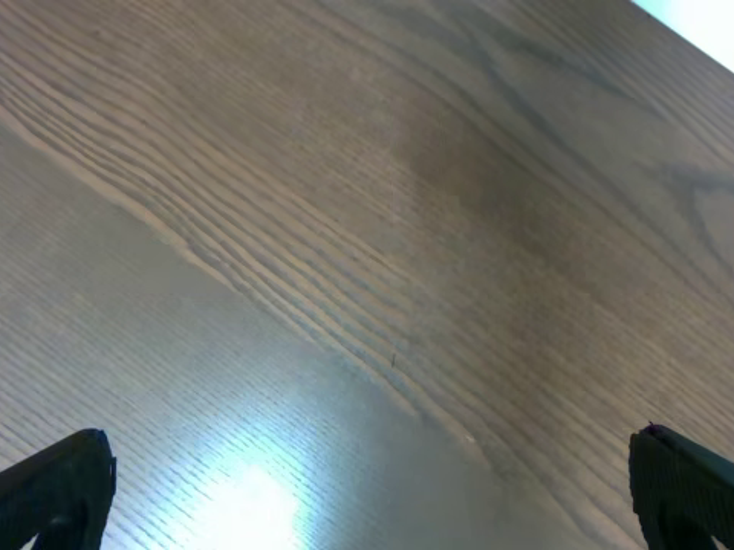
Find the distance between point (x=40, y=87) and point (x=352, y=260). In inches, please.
Estimated: 10.1 in.
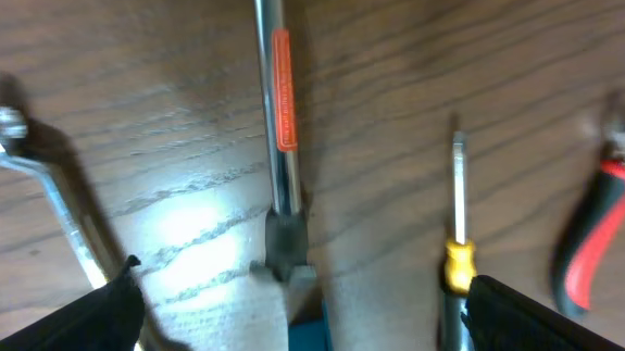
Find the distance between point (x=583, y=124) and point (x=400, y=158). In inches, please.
Estimated: 3.0 in.
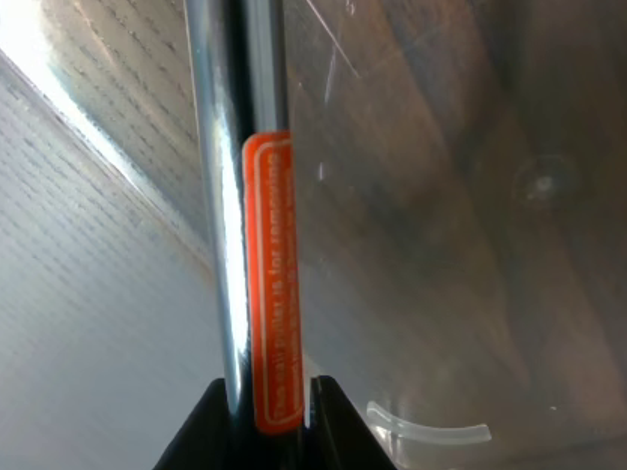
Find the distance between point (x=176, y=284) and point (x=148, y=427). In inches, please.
Estimated: 3.0 in.
